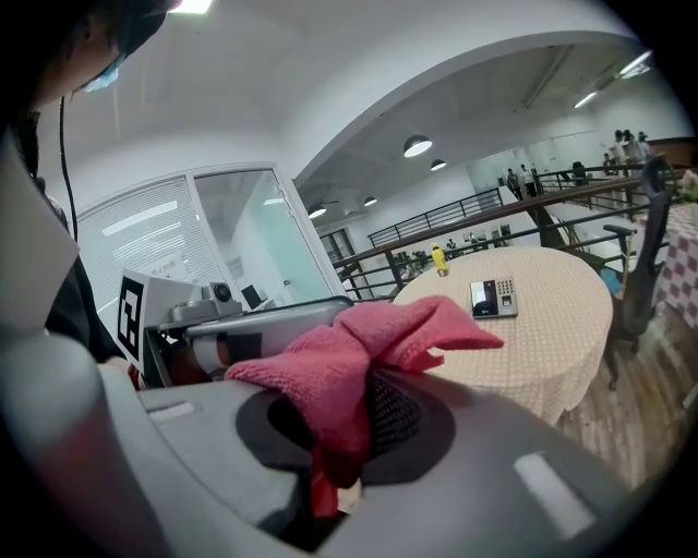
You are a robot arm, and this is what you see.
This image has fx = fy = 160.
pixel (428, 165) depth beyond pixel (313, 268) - 4.1 m
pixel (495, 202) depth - 6.0 m
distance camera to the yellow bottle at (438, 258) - 1.2 m
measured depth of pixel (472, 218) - 1.3 m
